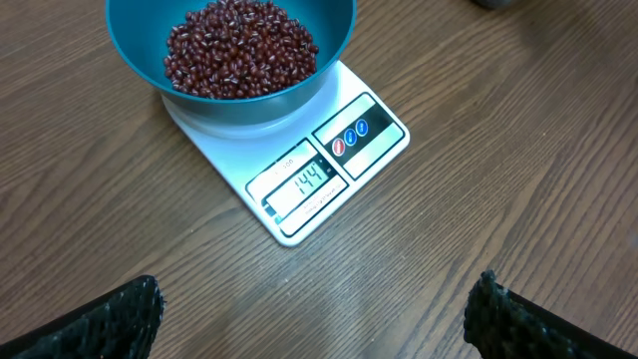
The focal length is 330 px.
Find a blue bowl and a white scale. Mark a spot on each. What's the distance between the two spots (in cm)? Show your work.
Blue bowl: at (141, 19), depth ≈ 24.0 cm
White scale: at (297, 161), depth ≈ 27.1 cm
Offset across the image ≈ 15.6 cm
Depth offset = 27.1 − 24.0 = 3.1 cm
Total distance = √(offset across the image² + depth offset²) = √(15.6² + 3.1²) = 15.9 cm
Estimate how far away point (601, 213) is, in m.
0.29
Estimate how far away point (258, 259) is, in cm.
26.1
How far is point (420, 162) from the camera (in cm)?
30.1
